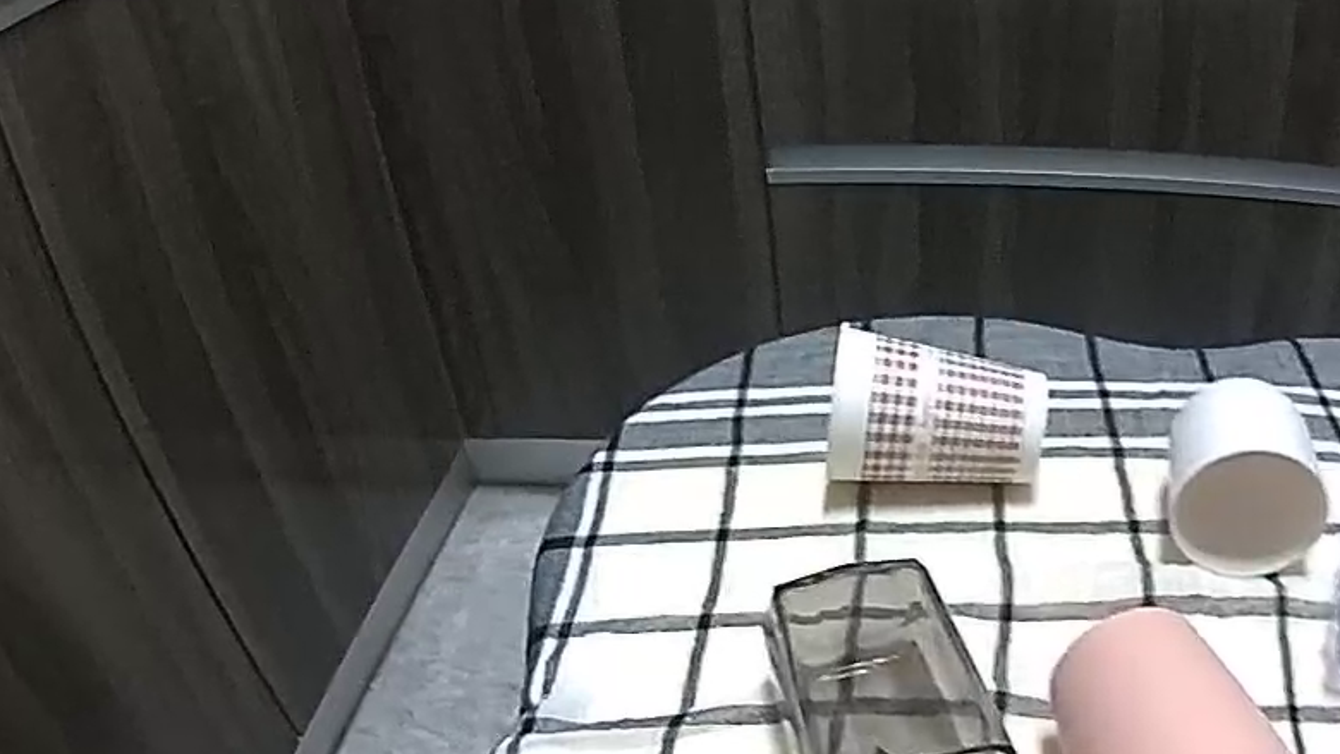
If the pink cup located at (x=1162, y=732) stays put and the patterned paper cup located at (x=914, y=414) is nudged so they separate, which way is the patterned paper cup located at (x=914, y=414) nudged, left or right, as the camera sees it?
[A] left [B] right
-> [A]
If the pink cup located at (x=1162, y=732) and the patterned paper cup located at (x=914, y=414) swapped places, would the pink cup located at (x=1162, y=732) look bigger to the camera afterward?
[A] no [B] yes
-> [A]
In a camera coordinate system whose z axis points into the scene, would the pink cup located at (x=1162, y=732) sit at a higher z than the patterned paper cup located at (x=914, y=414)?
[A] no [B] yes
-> [A]
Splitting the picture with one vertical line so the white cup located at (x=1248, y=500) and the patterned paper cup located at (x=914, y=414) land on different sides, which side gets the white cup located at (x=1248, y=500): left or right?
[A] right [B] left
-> [A]
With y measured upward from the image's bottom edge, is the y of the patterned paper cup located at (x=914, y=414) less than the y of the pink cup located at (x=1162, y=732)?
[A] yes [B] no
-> [B]
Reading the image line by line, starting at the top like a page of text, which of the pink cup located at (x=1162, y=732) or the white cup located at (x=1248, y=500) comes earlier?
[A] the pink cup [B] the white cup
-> [B]
